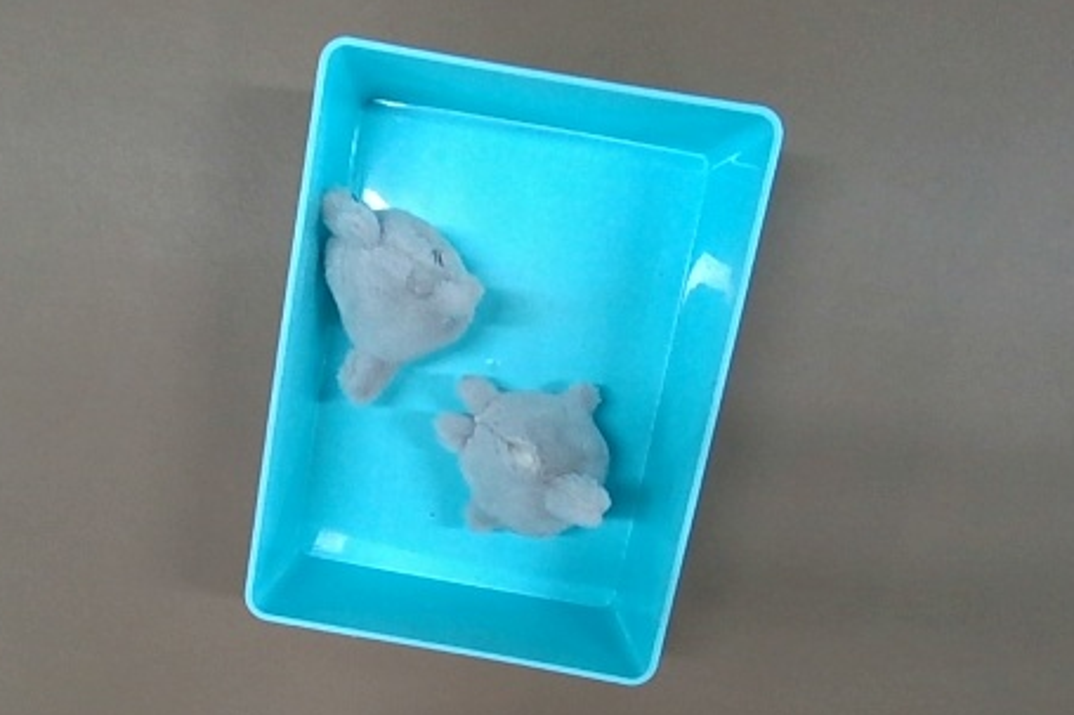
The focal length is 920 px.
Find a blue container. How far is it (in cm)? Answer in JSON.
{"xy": [702, 442], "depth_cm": 50.9}
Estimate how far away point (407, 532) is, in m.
0.627
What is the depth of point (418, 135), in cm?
57.4
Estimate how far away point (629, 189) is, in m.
0.575
